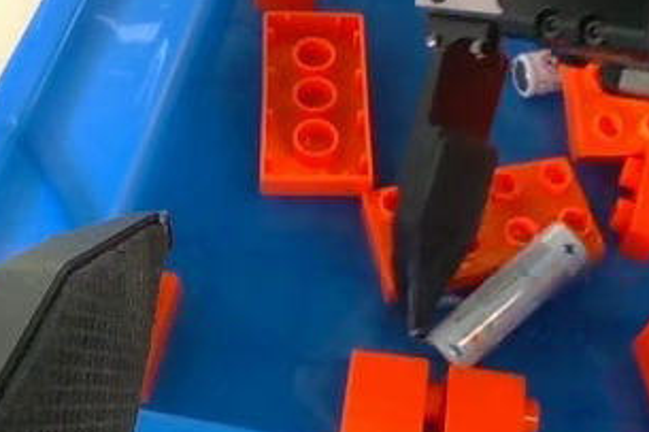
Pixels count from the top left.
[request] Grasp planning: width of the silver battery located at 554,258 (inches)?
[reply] 0.5 in or so.
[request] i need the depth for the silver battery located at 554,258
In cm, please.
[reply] Estimated at 20.7 cm.
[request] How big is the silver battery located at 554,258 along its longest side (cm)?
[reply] It's about 4.4 cm long.
